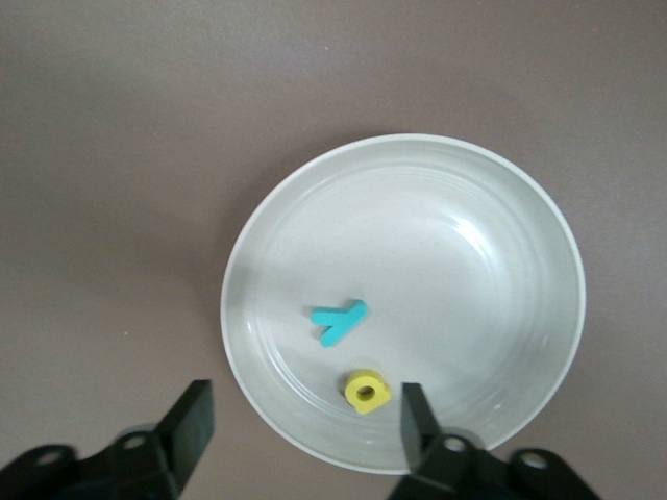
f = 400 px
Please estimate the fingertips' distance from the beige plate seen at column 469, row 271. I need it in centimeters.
12.3 centimetres.
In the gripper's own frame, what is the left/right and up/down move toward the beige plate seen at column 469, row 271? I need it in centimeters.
8.9 centimetres to the right, 4.0 centimetres up.
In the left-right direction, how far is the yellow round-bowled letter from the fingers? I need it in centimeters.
3.1 centimetres to the right.
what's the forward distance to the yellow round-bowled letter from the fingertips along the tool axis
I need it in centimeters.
8.6 centimetres.
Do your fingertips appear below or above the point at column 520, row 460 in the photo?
Above.
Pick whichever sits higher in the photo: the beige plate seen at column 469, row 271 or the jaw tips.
The beige plate seen at column 469, row 271.
